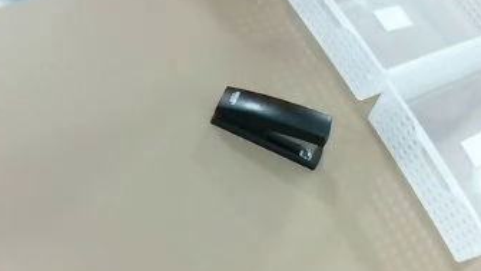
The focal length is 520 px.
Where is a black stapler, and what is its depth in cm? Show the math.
Location: (292, 131)
Opposite edges: (222, 97), (323, 144)
Apparent size = sqrt((323 - 222)**2 + (144 - 97)**2) = 111 px
Real size ~ 10.9 cm
Distance from the camera = focal length * real size / apparent size = 520 * 10.9 / 111 = 51.1 cm
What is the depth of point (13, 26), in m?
0.54
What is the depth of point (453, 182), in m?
0.47
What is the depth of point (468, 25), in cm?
67.4
